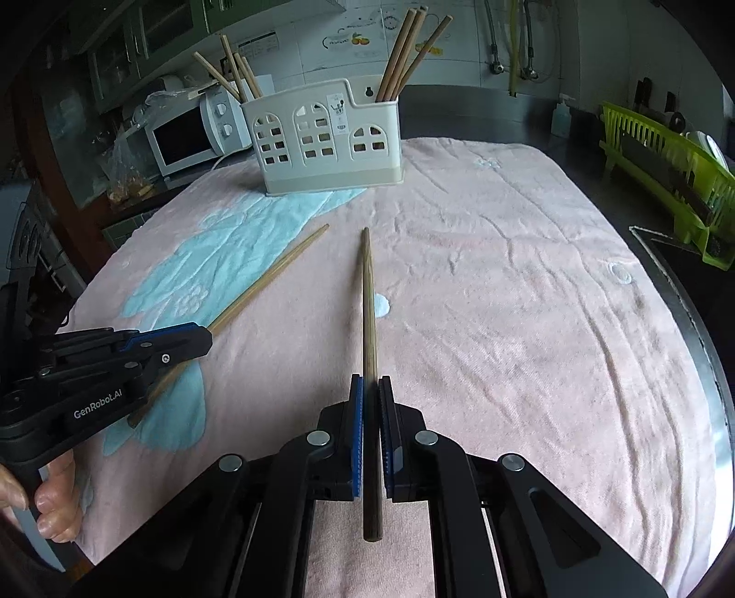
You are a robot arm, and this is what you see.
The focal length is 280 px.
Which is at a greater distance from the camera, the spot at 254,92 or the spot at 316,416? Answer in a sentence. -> Checking the spot at 254,92 against the spot at 316,416, the farther from the camera turns out to be the spot at 254,92.
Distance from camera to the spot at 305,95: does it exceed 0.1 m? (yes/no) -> Yes
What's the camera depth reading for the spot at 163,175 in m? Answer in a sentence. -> The distance between the lens and the spot at 163,175 is 0.810 m.
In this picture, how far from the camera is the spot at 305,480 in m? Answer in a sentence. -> The depth of the spot at 305,480 is 0.062 m.
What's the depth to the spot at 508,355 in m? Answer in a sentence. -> From the viewpoint of this photo, the spot at 508,355 is 0.154 m away.
